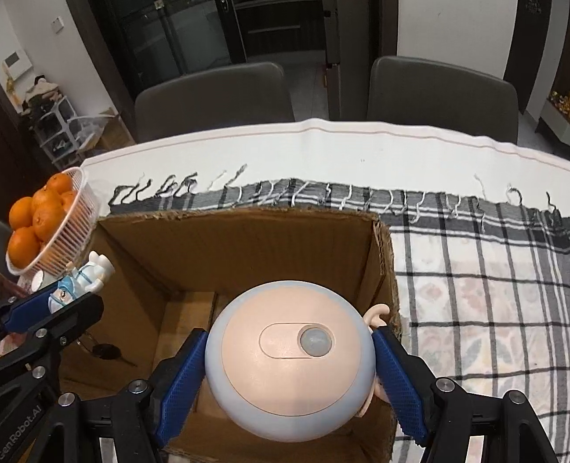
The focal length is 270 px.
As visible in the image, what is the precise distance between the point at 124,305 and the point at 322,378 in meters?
0.223

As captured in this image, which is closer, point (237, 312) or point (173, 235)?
point (237, 312)

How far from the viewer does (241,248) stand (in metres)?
0.199

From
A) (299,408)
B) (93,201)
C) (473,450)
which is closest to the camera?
(299,408)

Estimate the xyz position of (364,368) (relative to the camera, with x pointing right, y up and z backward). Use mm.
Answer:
(29, -49, -87)

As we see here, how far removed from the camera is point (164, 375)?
73 mm

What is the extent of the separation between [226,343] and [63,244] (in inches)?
17.13

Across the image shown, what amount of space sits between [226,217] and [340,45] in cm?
143.2

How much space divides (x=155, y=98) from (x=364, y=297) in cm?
57.9

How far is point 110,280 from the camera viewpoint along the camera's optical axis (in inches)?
8.16

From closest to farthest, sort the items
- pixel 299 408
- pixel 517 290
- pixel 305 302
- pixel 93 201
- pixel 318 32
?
pixel 299 408 → pixel 305 302 → pixel 517 290 → pixel 93 201 → pixel 318 32

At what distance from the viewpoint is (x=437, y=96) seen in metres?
0.445

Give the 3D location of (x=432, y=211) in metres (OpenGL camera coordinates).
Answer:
(0.199, 0.031, -0.328)

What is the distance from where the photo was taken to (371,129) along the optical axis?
17.73 inches

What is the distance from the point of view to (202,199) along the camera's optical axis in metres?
0.399

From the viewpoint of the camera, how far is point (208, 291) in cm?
28.5

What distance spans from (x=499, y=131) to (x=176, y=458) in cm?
79.7

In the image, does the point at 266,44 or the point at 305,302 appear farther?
the point at 266,44

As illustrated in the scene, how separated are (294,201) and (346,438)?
0.945ft

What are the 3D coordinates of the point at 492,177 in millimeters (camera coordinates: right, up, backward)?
(349, 103, -355)

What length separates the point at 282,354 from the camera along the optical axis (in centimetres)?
8.5

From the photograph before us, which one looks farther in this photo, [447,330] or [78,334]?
[447,330]

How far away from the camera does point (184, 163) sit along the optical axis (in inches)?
18.46
